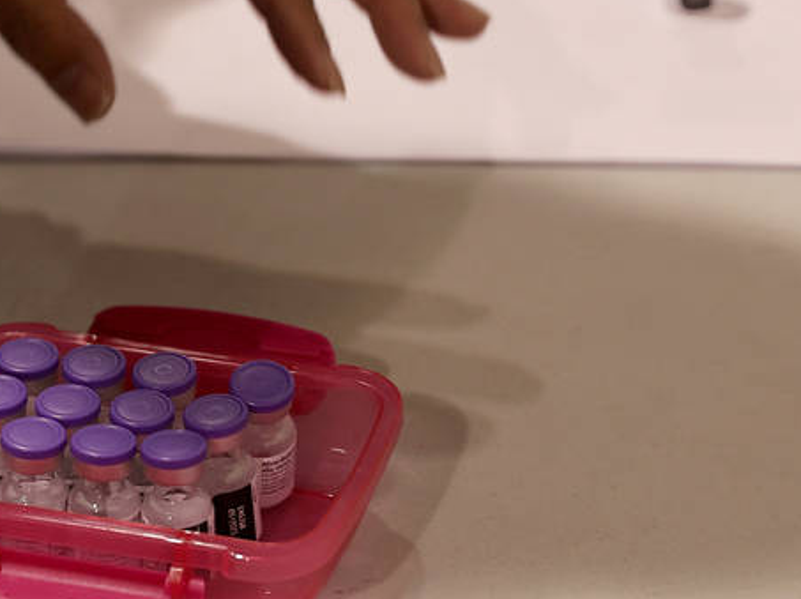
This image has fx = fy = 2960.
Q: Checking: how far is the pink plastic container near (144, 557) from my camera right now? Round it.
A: 63 centimetres
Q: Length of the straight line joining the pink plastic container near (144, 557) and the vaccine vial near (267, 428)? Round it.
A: 4 centimetres
